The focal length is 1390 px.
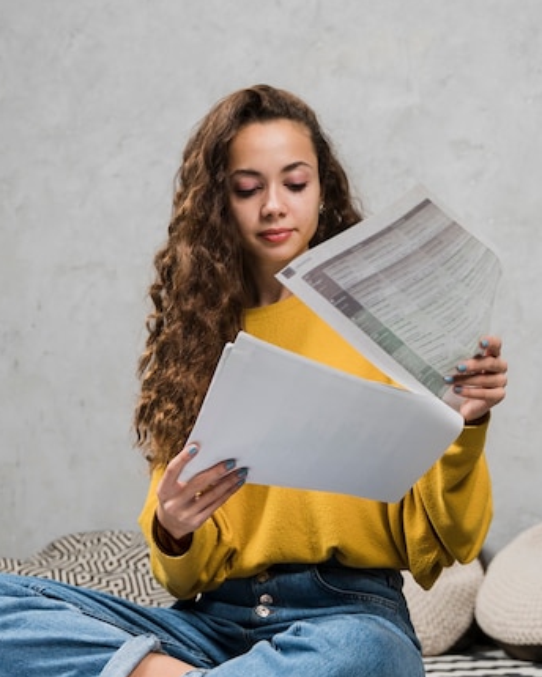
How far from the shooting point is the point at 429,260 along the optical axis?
1.28 metres

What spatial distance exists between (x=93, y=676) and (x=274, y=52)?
6.19 feet

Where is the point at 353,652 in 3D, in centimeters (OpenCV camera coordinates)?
(8, 31, 135)

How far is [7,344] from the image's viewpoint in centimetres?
318

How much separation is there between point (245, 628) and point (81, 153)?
1839 mm

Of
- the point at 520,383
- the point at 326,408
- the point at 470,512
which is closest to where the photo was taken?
the point at 326,408

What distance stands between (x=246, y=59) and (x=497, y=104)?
1.84 feet

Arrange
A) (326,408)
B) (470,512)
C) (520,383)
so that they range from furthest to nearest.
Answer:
(520,383) → (470,512) → (326,408)

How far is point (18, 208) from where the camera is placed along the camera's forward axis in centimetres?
318

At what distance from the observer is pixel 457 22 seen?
2.93m

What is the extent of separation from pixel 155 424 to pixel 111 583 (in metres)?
1.17

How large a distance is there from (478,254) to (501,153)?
5.39 ft

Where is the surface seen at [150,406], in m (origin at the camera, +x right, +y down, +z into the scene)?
(-0.14, 0.08, 1.61)

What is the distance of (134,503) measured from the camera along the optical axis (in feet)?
10.1

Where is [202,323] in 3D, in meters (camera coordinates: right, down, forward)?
(-0.08, -0.02, 1.60)

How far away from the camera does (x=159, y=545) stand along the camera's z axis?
1464 mm

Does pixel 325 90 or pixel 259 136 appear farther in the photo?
pixel 325 90

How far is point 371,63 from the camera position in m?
2.99

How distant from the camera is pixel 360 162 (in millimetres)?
2988

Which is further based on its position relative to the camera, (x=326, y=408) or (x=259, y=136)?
(x=259, y=136)

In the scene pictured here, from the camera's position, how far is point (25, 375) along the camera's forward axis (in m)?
3.16

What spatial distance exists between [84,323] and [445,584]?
102 cm

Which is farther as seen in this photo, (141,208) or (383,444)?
(141,208)
